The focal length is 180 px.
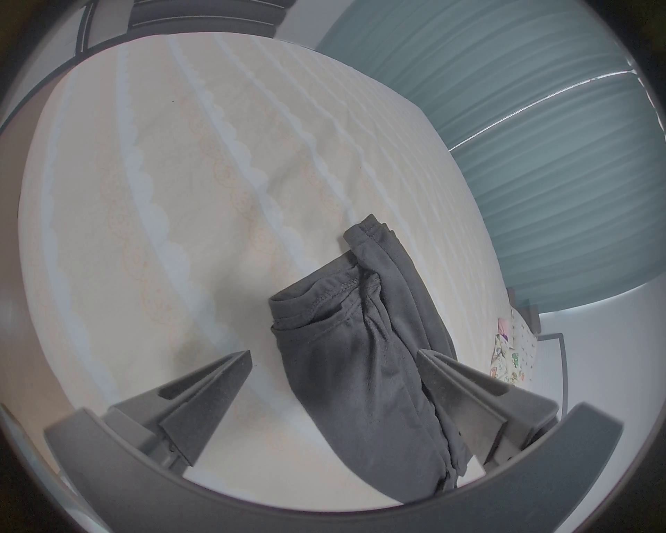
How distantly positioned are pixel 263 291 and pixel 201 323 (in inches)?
1.69

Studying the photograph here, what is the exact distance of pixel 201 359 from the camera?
0.08 m

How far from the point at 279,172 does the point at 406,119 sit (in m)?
0.59

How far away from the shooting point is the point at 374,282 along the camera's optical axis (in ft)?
0.52

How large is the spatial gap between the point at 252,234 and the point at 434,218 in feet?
1.08

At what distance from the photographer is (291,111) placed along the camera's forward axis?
16.8 cm

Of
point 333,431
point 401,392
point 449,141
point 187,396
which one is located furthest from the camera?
point 449,141

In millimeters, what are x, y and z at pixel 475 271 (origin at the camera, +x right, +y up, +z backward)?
(408, -14, -428)

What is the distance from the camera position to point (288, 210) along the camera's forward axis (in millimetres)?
138

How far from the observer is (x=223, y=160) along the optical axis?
113 millimetres

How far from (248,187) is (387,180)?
19.9 cm

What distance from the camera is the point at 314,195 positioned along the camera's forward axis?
157mm

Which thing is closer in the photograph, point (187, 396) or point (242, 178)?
point (187, 396)

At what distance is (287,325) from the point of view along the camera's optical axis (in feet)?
0.37

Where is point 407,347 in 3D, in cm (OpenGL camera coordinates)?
(7.7, -8.2, -16.6)

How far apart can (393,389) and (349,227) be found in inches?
6.38

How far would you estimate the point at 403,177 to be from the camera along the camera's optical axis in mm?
278

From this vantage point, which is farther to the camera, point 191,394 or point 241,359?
point 241,359

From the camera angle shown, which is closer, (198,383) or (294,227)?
(198,383)

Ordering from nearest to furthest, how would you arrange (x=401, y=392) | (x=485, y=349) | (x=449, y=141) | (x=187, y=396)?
(x=187, y=396) → (x=401, y=392) → (x=485, y=349) → (x=449, y=141)

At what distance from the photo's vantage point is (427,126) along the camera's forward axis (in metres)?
0.69

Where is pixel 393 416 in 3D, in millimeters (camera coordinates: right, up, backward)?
(61, -146, -138)

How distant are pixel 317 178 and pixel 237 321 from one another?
14.3 cm
